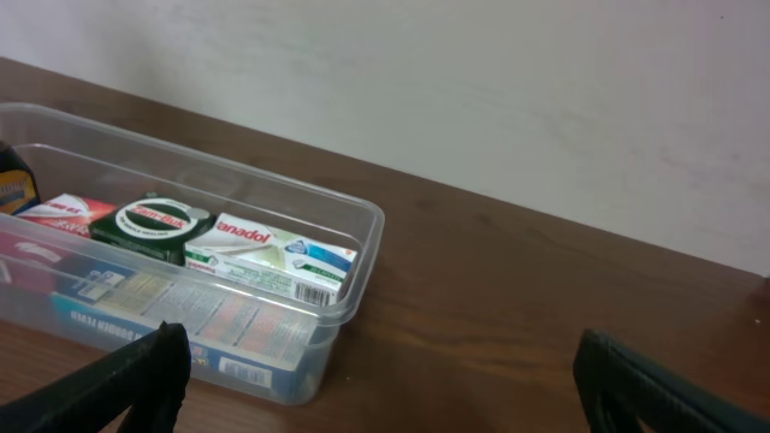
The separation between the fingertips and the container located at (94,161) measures 34.5 cm.
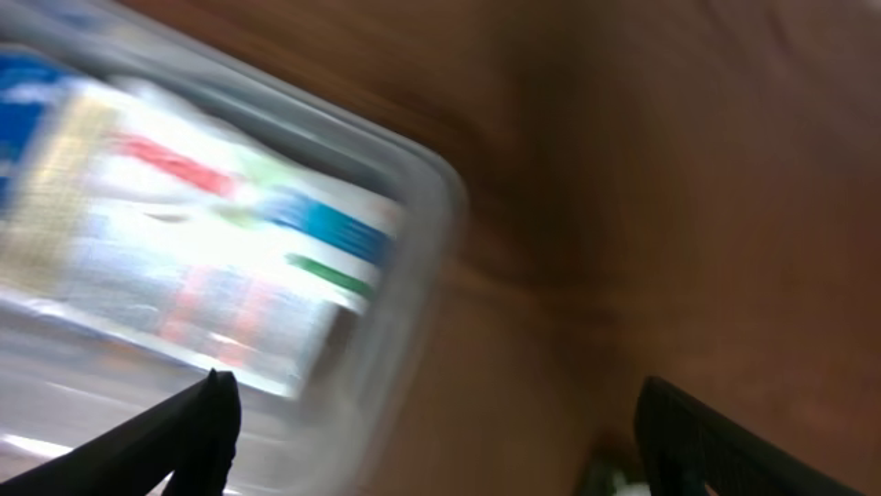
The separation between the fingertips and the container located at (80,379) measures 21.2 cm.
